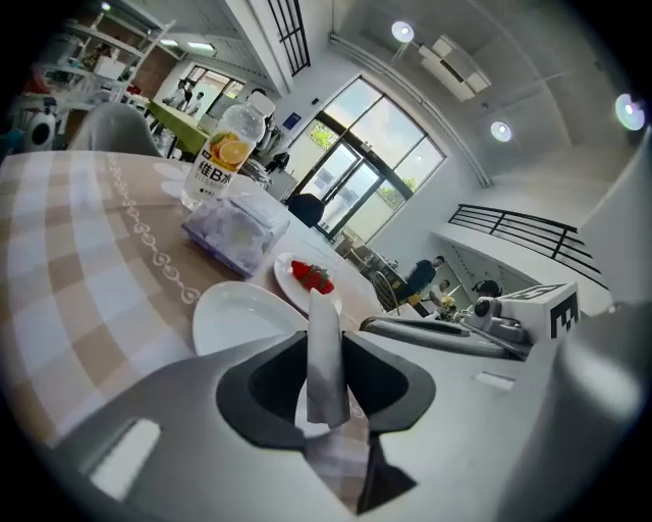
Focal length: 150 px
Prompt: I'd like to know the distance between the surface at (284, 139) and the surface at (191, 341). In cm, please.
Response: 460.0 cm

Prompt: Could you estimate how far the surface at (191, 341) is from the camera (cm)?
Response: 8.8 cm

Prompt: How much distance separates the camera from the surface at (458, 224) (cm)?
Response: 362.1 cm

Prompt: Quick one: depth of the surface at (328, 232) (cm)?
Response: 437.5 cm

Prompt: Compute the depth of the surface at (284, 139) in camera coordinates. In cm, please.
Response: 330.2 cm

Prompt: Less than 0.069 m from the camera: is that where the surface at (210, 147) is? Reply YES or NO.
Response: NO

